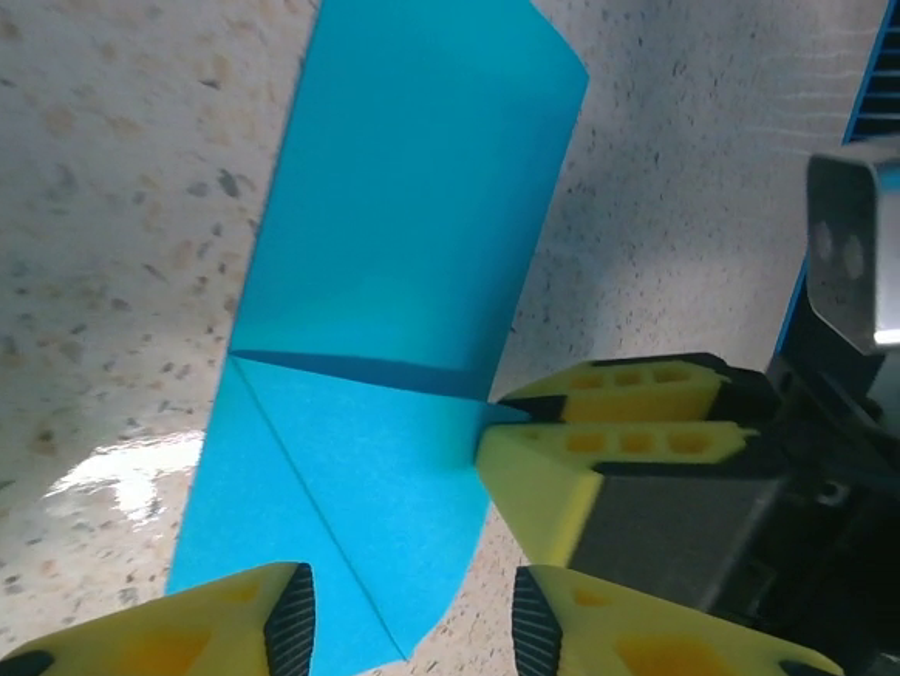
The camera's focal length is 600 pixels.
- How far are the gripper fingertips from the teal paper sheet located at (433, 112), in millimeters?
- 103 mm
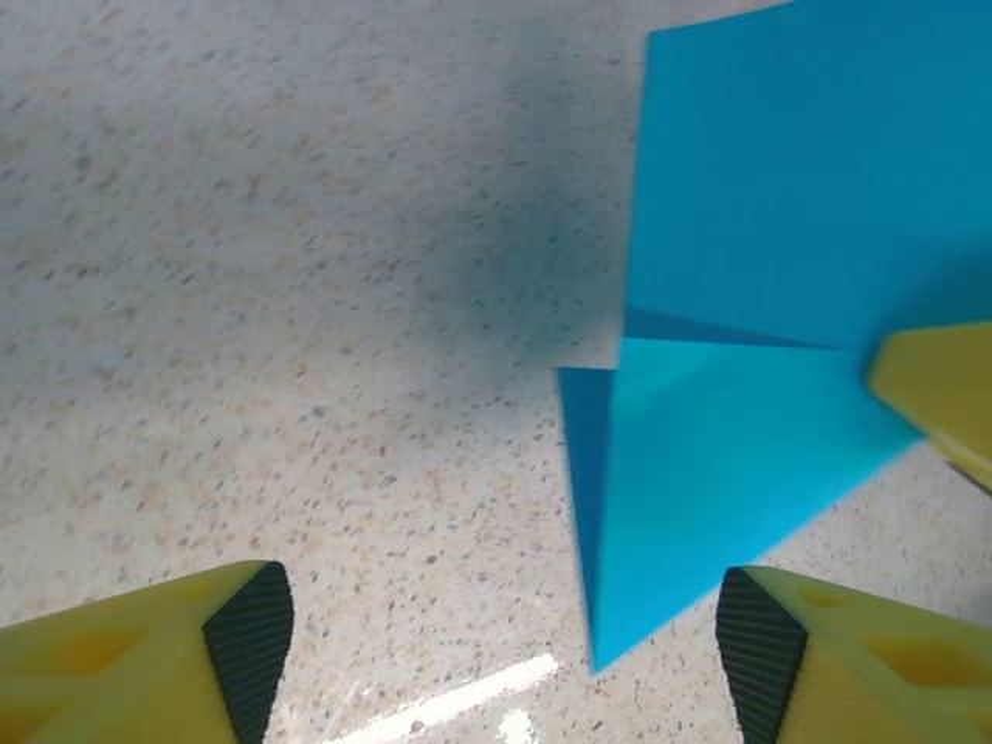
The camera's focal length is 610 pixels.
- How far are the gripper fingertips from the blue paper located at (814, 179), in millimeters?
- 129 mm
